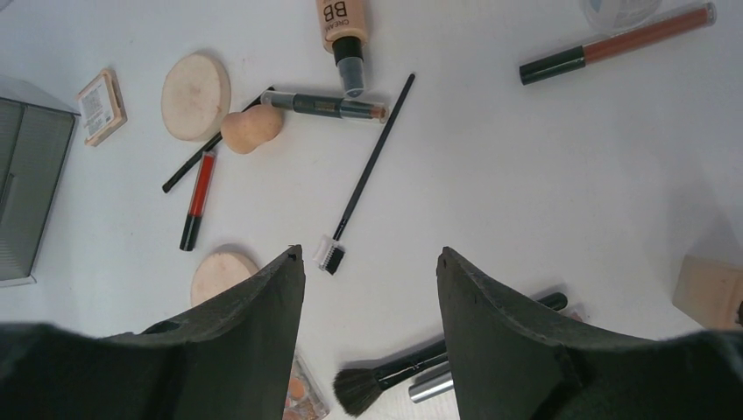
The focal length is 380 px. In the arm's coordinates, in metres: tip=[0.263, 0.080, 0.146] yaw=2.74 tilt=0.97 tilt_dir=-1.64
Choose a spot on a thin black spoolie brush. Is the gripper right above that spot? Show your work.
Thin black spoolie brush: at (368, 166)
Going straight down, the gripper lands at: (454, 233)
Error right in the image ≈ -0.070 m
Error up in the image ≈ 0.052 m
Image right, in the arm's axes = (cos(yaw), sin(yaw)) = (cos(2.74), sin(2.74)) = (-0.920, 0.391)
Image up, in the arm's axes = (-sin(yaw), cos(yaw)) = (-0.391, -0.920)
Move = error right × image right + error up × image up = -0.070 × (-0.920, 0.391) + 0.052 × (-0.391, -0.920) = (0.044, -0.075) m
Target = tip + move = (0.263, 0.080) + (0.044, -0.075) = (0.307, 0.005) m
Distance to move = √(0.044² + (-0.075)²) = 0.087 m
Lined up (within 0.02 m)? 0.087 ≥ 0.02, so no
